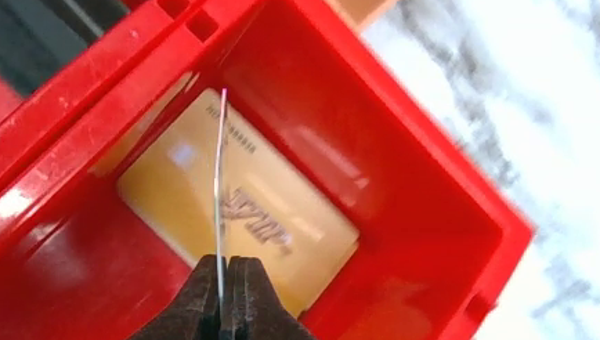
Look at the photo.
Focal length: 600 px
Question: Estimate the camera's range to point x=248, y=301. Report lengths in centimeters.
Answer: Roughly 10.8 centimeters.

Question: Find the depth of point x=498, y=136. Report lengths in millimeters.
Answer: Roughly 295 millimeters.

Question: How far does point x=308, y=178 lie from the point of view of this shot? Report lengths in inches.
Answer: Roughly 9.5 inches.

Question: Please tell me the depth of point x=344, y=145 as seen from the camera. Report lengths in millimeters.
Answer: Roughly 205 millimeters.

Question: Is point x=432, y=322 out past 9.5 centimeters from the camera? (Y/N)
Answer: Y.

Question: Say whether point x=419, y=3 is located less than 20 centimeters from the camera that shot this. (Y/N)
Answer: N.

